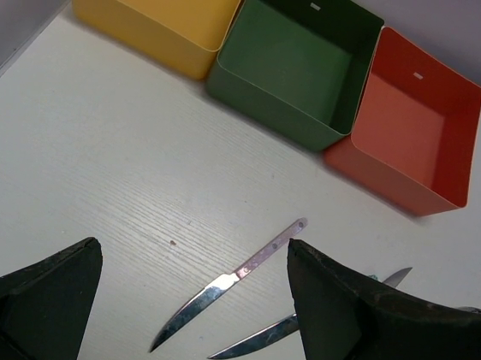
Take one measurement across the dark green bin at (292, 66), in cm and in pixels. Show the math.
True span ≈ 19.6 cm
Opposite edges: (231, 27), (362, 91)
Span in pixels = √((362 - 231)² + (91 - 27)²) = 146 px
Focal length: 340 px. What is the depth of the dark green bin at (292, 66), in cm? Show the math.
Distance = focal length · true span / span in pixels = 340 · 19.6 / 146 = 45.6 cm
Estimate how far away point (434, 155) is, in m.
0.511
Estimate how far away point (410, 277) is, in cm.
44.5
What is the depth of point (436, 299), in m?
0.447
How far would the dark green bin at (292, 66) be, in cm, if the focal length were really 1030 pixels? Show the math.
Distance = focal length · true span / span in pixels = 1030 · 19.6 / 146 = 138.3 cm
